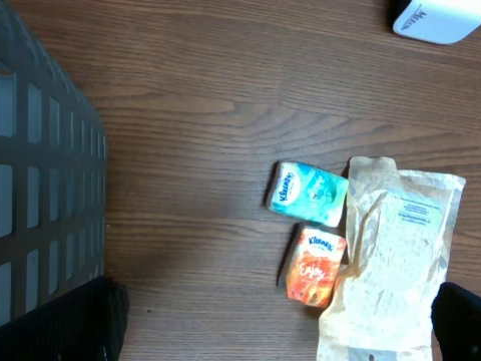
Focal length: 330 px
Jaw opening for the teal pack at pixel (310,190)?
roughly 7.4 centimeters
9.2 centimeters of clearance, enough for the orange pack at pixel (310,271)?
yes
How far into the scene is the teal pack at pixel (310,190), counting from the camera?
roughly 32.8 centimeters
